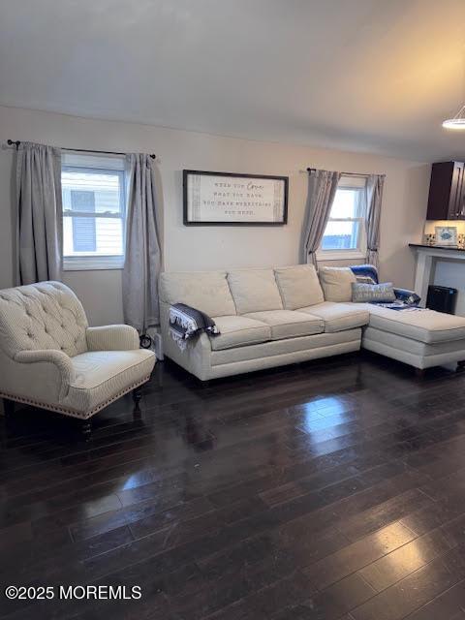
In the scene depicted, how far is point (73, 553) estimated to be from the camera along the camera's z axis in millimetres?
1754

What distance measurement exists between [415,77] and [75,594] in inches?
180

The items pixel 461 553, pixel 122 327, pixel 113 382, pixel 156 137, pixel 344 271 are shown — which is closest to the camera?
pixel 461 553

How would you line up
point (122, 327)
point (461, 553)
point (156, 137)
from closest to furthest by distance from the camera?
point (461, 553)
point (122, 327)
point (156, 137)

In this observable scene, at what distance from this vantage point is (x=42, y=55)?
9.52 ft

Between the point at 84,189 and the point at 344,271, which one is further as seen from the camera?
the point at 344,271

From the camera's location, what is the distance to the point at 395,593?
1.59 metres

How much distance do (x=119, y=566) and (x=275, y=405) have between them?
1.76 m

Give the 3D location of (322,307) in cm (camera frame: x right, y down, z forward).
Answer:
(98, -3, 448)

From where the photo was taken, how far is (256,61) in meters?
3.31

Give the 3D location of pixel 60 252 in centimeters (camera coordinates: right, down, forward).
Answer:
(-150, -50, 359)

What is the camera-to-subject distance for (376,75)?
12.2 feet

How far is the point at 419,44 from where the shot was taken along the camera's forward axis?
11.0 feet

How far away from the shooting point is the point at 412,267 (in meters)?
6.26

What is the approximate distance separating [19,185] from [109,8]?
1.49 meters

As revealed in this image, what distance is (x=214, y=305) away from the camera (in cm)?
406

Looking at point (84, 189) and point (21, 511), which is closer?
point (21, 511)

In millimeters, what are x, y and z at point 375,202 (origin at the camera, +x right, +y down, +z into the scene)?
(1909, -1430, 5492)

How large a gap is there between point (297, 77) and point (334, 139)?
1.37 m

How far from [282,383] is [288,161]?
264 cm

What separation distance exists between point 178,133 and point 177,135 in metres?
0.02

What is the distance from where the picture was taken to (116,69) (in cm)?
312

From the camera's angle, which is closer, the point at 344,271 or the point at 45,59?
the point at 45,59
